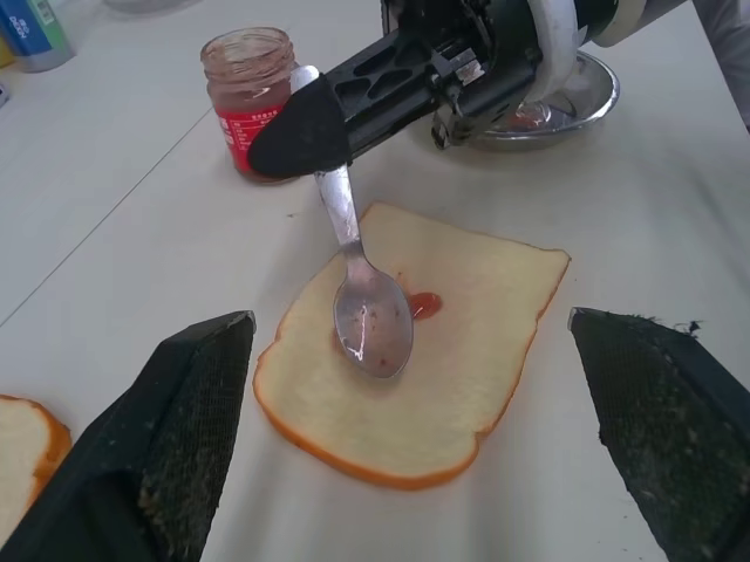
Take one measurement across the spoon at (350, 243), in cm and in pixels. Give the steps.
Real size ≈ 8.3 cm
Edge pixels: (330, 171), (389, 377)
Apparent size = √((389 - 330)² + (377 - 171)²) = 214 px
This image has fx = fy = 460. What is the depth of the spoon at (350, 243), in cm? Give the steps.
Depth = focal length × real size / apparent size = 460 × 8.3 / 214 = 17.8 cm
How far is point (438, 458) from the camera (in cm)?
16.8
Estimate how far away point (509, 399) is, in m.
0.181
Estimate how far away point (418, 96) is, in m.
0.150
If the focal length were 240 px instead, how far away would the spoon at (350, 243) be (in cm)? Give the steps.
Depth = focal length × real size / apparent size = 240 × 8.3 / 214 = 9.3 cm
